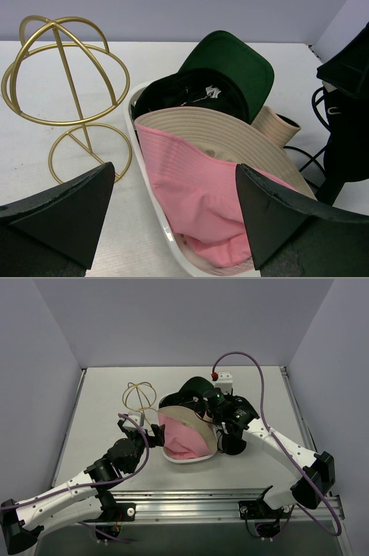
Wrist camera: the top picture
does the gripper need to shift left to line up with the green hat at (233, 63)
No
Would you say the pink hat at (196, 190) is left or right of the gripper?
My answer: right.
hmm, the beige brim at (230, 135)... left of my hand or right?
right
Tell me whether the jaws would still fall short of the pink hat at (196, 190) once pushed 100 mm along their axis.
No
